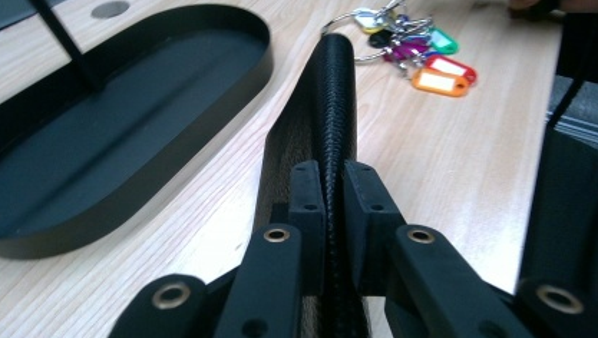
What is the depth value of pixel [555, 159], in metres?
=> 0.237 metres
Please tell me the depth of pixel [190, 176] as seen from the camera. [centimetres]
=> 23.6 centimetres
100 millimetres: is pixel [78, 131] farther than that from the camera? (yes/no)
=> Yes
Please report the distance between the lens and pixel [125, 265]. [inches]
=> 7.7 inches
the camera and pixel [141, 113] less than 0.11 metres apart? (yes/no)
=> No
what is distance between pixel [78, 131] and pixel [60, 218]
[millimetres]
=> 90 millimetres
